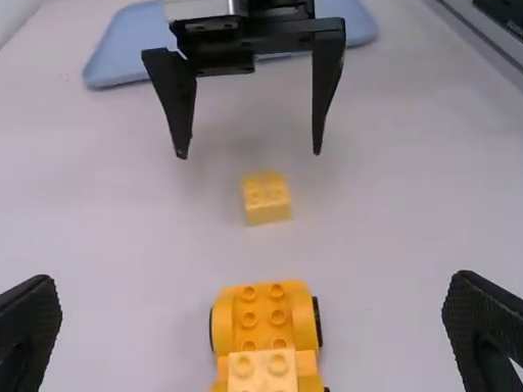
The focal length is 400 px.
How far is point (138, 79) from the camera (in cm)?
49.4
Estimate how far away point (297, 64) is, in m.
0.474
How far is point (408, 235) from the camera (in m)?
0.273
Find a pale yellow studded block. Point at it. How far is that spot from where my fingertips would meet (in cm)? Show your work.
Where the fingertips would meet: pixel (252, 295), depth ≈ 9.5 cm
Pale yellow studded block: pixel (266, 193), depth ≈ 29.7 cm
Forward = object depth - fingertip depth = 29.7 - 9.5 = 20.2 cm
Right of the fingertips ≈ 1.1 cm
Down from the fingertips ≈ -0.3 cm
Distance = √(forward² + right² + down²) = √(20.2² + 1.1² + (-0.3)²) = 20.2 cm
